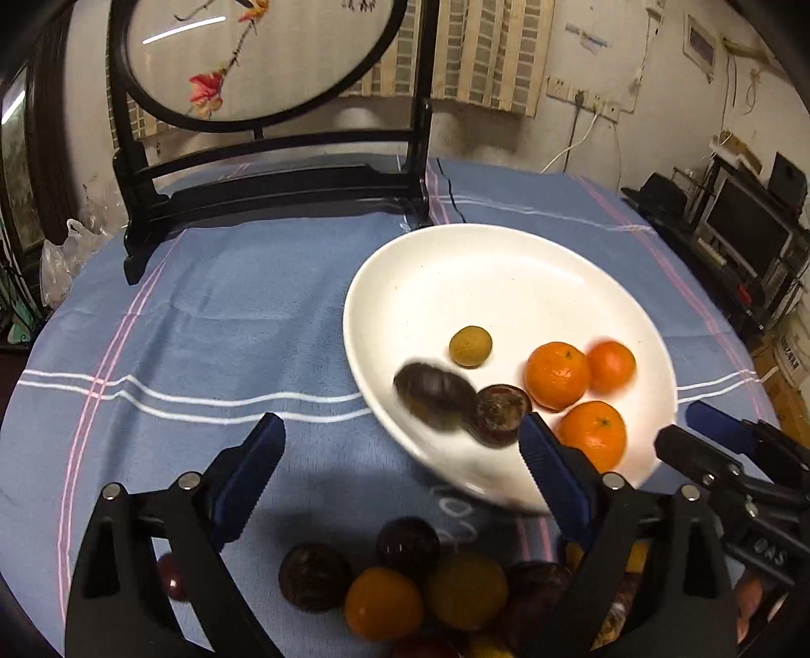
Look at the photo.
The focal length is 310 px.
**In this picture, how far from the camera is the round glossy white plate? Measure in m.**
0.253 metres.

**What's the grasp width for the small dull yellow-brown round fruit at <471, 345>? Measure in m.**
0.028 metres.

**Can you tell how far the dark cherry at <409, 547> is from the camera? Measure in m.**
0.110 metres.

